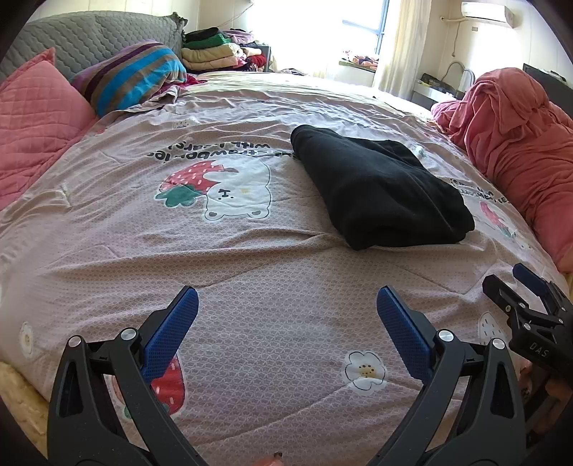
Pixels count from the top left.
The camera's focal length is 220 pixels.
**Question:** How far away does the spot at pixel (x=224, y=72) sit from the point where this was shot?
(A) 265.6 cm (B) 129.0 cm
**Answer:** (B)

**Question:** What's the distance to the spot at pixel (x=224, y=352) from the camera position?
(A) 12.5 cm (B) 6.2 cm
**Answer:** (A)

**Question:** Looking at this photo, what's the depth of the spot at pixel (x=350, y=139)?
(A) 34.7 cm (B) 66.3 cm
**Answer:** (A)

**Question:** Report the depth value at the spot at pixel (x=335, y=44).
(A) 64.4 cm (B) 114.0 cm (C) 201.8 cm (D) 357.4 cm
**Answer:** (C)

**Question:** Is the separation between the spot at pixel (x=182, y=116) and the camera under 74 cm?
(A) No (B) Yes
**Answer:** (B)

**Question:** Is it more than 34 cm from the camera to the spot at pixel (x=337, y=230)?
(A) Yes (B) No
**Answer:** (B)

